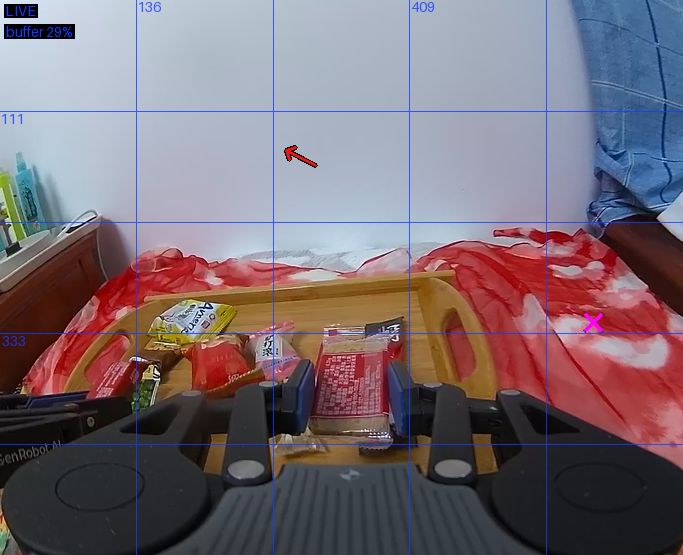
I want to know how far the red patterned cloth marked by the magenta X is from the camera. 29.3 centimeters
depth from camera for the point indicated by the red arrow 56.1 centimeters
